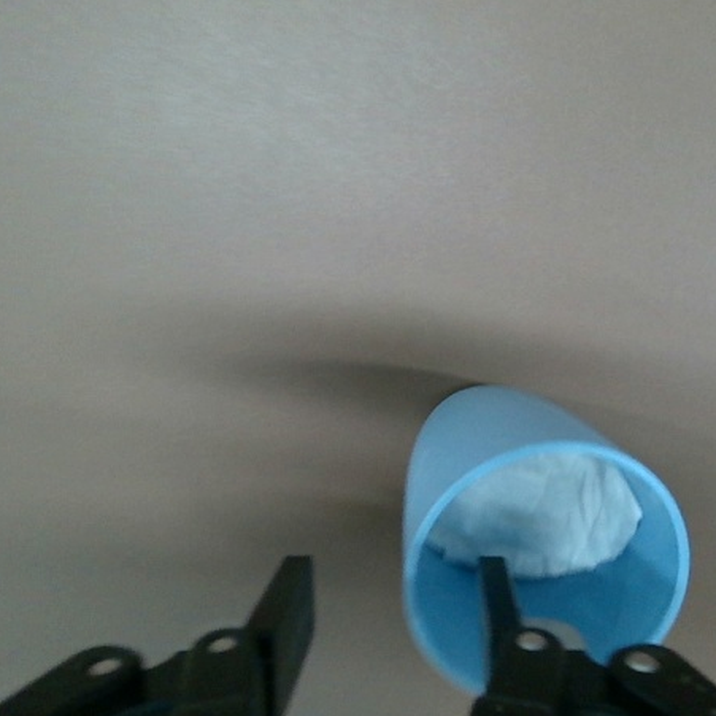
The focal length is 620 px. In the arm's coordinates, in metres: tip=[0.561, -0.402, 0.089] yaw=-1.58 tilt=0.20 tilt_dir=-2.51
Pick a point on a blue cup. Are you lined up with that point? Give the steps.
Blue cup: pixel (623, 604)
Spot straight below the gripper: (379, 447)
Offset right in the picture ≈ 0.073 m
Offset up in the picture ≈ -0.024 m
Picture right, in the arm's axes = (cos(yaw), sin(yaw)) = (cos(-1.58), sin(-1.58)) = (-0.009, -1.000)
Picture up, in the arm's axes = (-sin(yaw), cos(yaw)) = (1.000, -0.009)
Move = offset right · picture right + offset up · picture up = 0.073 · (-0.009, -1.000) + (-0.024) · (1.000, -0.009) = (-0.025, -0.073) m
Target = tip + move = (0.561, -0.402) + (-0.025, -0.073) = (0.536, -0.475) m
Length of the move = √((-0.025)² + (-0.073)²) = 0.077 m
Lined up (within 0.02 m)? 0.077 ≥ 0.02, so no
